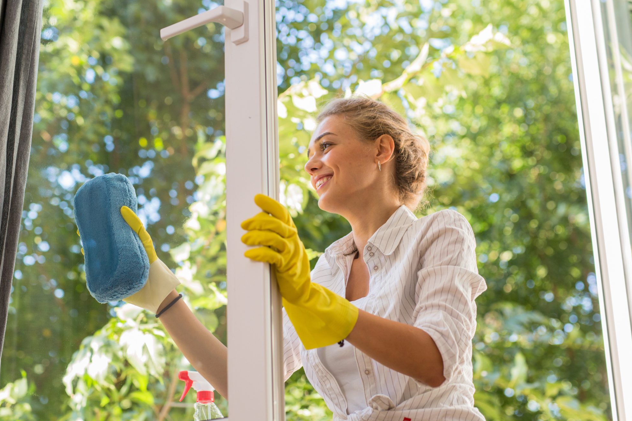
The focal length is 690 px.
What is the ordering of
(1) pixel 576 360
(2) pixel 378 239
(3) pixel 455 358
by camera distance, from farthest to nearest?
1. (1) pixel 576 360
2. (2) pixel 378 239
3. (3) pixel 455 358

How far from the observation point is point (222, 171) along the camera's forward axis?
3.56 ft

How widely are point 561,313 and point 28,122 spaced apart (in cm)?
453

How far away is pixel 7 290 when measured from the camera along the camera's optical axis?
116 centimetres

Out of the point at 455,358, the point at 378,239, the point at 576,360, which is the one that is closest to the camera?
the point at 455,358

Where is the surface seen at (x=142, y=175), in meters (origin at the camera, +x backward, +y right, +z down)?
(-1.15, -0.29, -0.06)

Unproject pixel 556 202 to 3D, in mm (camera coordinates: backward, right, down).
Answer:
(-5246, 1833, -63)

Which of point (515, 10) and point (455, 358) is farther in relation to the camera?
point (515, 10)

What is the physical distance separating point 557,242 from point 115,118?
457 centimetres

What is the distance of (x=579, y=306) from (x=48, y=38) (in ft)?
15.0

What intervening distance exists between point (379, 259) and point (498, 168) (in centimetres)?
405

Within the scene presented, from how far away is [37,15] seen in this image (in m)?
1.28

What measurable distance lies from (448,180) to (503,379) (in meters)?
1.49

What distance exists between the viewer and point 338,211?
4.95 ft

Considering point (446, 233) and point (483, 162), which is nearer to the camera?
point (446, 233)

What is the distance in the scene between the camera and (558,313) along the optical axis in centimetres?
502

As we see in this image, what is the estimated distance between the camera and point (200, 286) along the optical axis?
1077 millimetres

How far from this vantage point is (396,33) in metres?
3.44

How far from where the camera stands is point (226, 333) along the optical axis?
1003 mm

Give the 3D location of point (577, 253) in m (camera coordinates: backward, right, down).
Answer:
(-5.15, 1.97, 0.32)

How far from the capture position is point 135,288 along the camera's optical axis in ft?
3.64

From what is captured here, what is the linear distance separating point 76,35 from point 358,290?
74 centimetres

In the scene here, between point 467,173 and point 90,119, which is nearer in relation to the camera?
point 90,119
